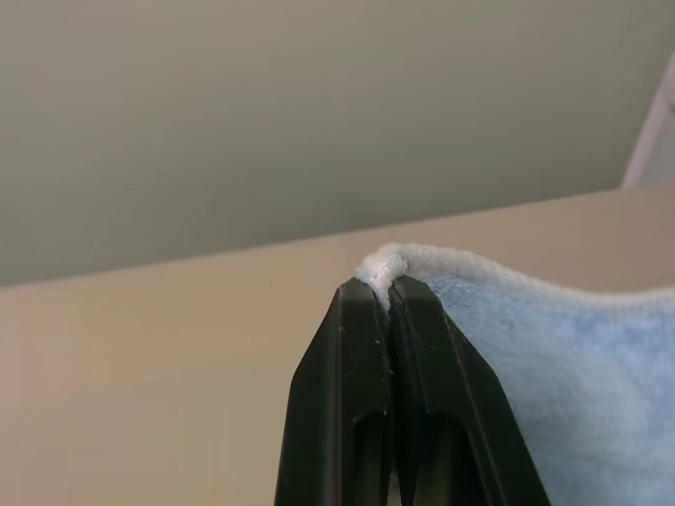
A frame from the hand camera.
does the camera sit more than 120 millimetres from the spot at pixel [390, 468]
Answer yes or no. no
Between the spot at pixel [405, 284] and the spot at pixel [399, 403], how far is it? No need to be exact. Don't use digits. twenty-eight millimetres
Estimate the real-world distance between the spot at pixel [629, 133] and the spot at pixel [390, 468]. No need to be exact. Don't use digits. nine hundred eighty-three millimetres
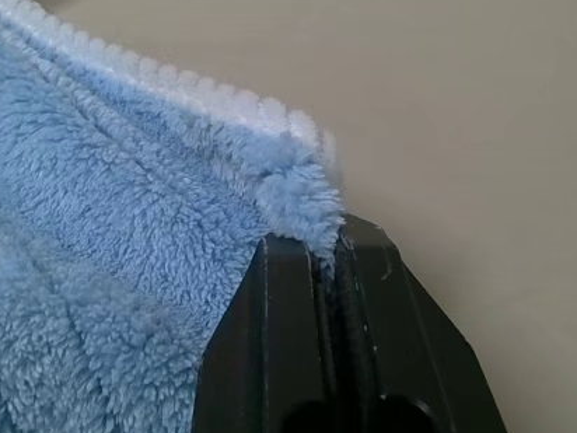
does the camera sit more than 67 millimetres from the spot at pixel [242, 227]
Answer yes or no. yes
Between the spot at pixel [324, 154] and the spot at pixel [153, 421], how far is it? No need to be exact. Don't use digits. forty-seven millimetres
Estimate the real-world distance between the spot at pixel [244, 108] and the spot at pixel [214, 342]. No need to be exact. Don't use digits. forty-eight millimetres
